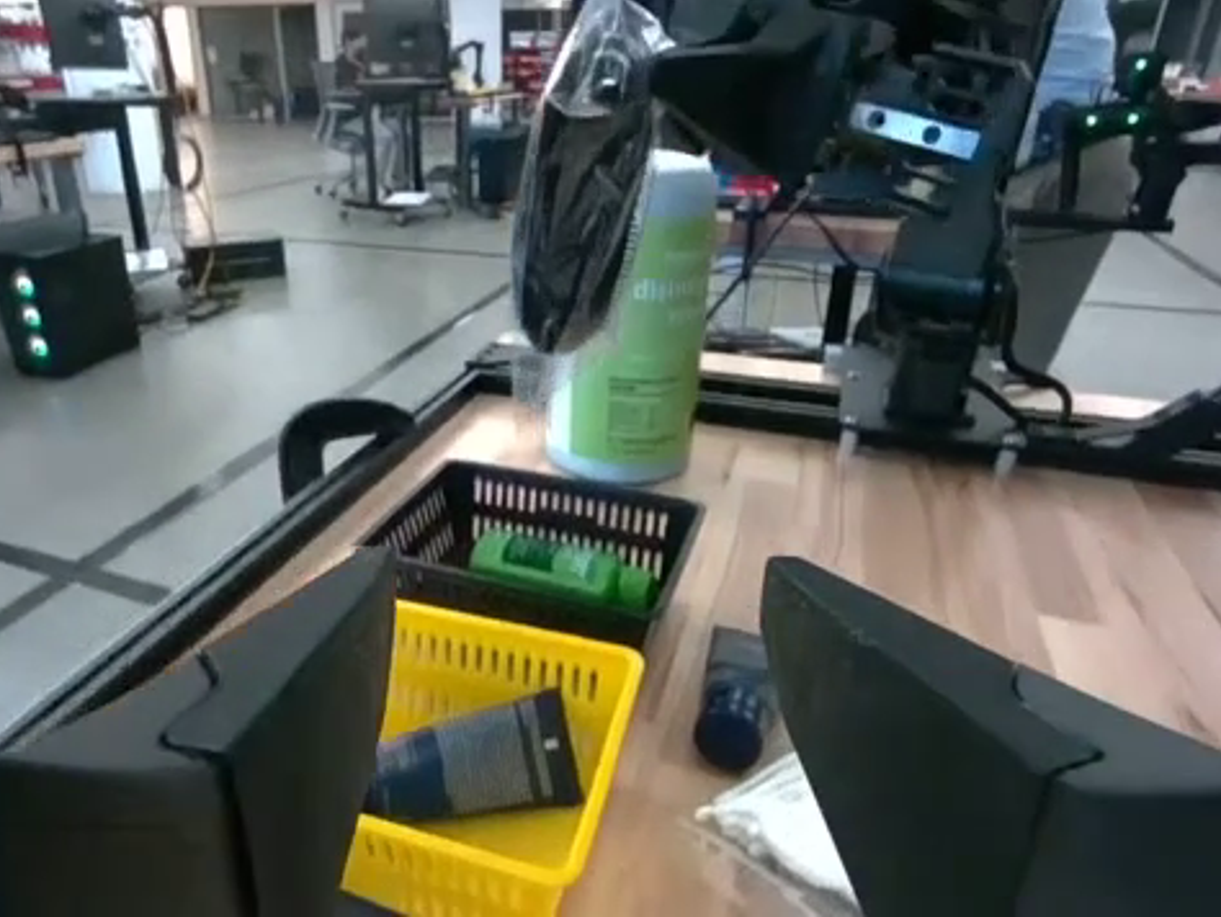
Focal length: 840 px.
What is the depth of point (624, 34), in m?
0.231
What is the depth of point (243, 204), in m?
5.346
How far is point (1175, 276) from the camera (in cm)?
402.9
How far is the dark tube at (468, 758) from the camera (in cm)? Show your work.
Real size: about 3.8 cm
Opposite edges: (463, 711), (475, 814)
Size in the image = sqrt((475 - 463)^2 + (814 - 711)^2) = 104 px
Depth = focal length * real size / size in the image = 840 * 3.8 / 104 = 30.7 cm
